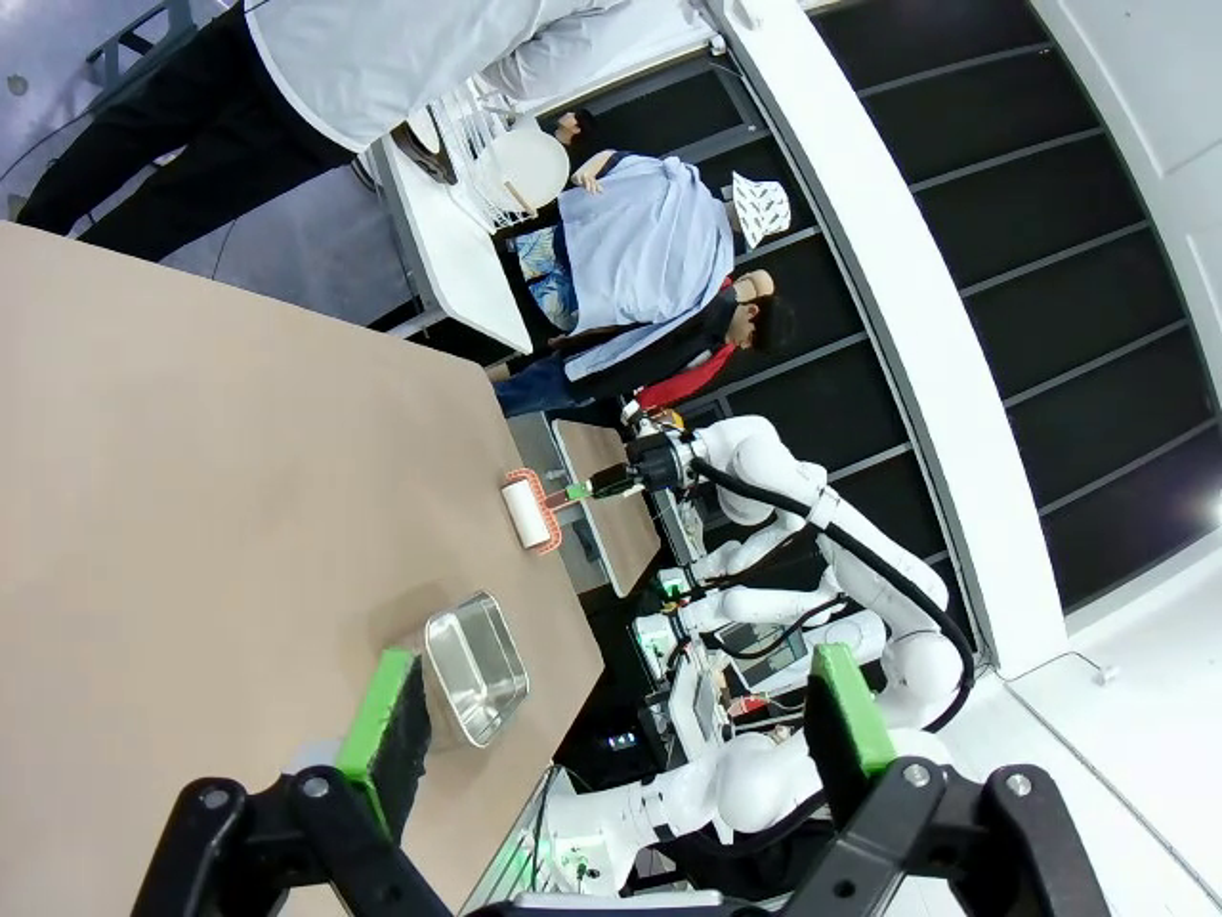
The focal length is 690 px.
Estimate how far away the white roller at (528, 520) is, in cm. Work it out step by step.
Actual size ≈ 10.0 cm
Edges: (513, 482), (537, 543)
Size in the image = √((537 - 513)² + (543 - 482)²) = 66 px
Distance = focal length × actual size / size in the image = 690 × 10.0 / 66 = 104.5 cm
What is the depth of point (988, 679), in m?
3.970
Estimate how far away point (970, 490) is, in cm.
386.9
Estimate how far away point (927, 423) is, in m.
3.902
